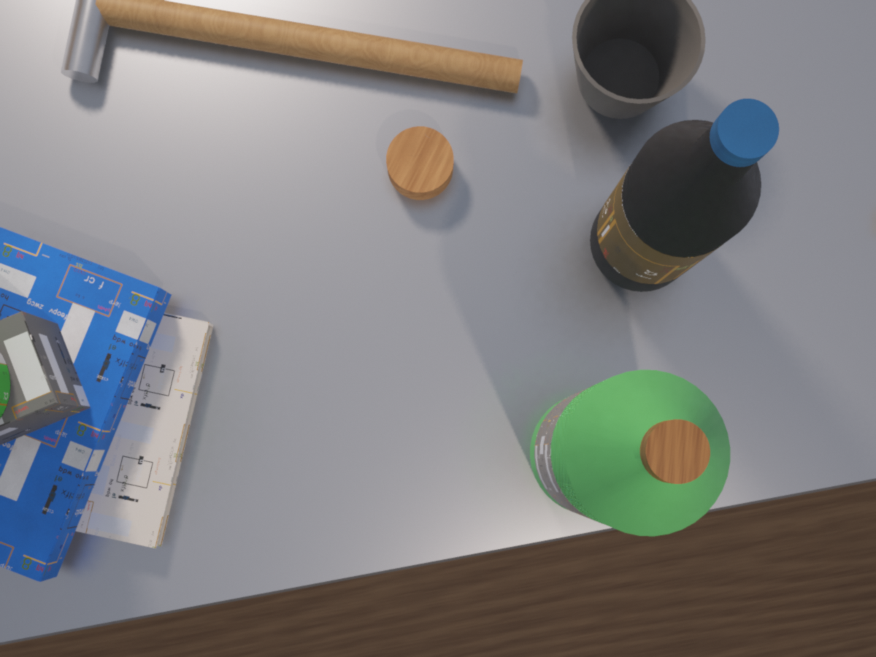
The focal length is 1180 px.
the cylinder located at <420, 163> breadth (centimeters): 4.8
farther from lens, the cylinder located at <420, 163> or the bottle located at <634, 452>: cylinder
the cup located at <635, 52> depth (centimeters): 88.4
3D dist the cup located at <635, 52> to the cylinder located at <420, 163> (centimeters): 18.6
